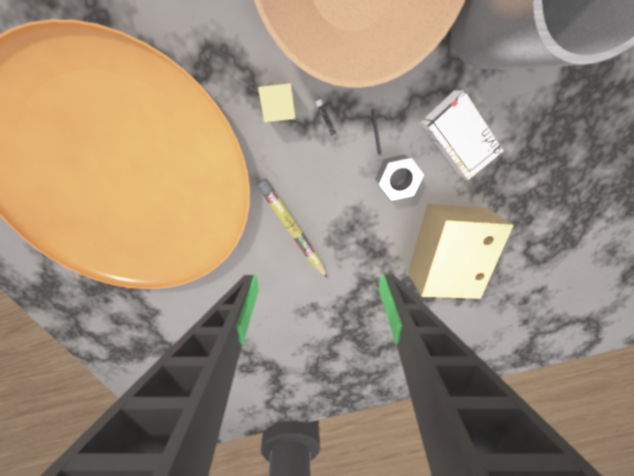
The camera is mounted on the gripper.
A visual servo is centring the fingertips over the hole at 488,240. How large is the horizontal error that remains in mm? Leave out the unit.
155

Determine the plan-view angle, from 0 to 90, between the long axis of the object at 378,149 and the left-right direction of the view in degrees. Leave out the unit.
75

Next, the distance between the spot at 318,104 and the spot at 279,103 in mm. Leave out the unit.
32

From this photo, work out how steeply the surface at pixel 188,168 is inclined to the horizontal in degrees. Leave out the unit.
0

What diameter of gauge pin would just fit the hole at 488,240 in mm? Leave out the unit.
10

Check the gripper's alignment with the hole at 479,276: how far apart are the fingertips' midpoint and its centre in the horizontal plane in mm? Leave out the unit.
170

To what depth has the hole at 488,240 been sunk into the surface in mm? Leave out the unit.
7

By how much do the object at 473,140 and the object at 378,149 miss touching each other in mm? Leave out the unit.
34

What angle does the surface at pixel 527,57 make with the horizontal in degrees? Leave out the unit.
89

